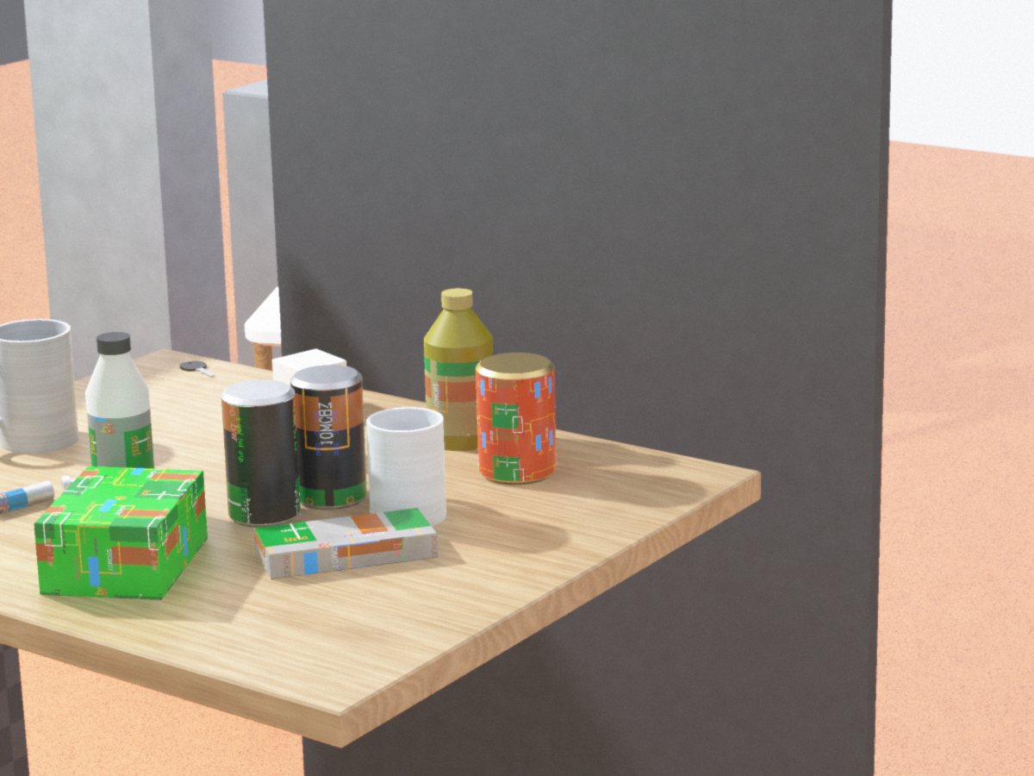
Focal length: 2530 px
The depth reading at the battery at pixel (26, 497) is 234 centimetres.
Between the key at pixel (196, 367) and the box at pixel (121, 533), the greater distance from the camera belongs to the key.
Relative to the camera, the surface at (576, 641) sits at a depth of 287 centimetres.
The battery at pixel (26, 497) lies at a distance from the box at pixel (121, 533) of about 26 centimetres.
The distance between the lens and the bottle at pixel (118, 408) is 227 centimetres.
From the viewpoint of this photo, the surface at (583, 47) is 265 centimetres away.
